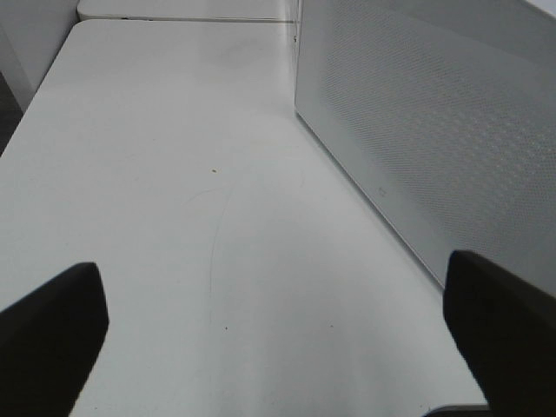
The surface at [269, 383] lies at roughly 13.4 inches from the camera.
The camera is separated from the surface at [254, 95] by 23.4 inches.
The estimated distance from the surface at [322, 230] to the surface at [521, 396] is 13.9 inches.
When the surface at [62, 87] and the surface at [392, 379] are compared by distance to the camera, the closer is the surface at [392, 379].
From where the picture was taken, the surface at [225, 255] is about 16.5 inches away.
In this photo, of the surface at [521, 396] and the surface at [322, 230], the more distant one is the surface at [322, 230].
